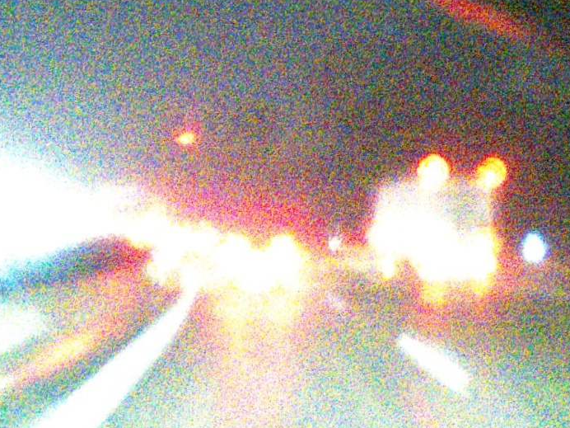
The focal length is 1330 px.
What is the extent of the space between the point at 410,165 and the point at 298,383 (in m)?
36.2

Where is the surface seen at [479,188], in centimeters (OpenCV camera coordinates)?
(736, -92, 4997)

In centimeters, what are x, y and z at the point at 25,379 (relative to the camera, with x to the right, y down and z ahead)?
(-285, 174, 1467)

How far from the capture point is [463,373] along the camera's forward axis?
16.0 m

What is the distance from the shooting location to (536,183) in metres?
49.9

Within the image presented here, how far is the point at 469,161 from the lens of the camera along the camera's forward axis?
4998 cm

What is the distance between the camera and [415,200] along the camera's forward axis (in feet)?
164

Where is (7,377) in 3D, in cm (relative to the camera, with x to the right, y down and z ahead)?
(-292, 164, 1406)

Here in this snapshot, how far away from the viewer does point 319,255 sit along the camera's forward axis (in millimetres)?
34513

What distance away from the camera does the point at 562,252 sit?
201 feet

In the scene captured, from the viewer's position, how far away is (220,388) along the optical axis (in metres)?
14.1

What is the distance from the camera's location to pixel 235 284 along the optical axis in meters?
34.4

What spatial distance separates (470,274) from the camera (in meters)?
50.0

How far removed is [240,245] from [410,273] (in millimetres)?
16809
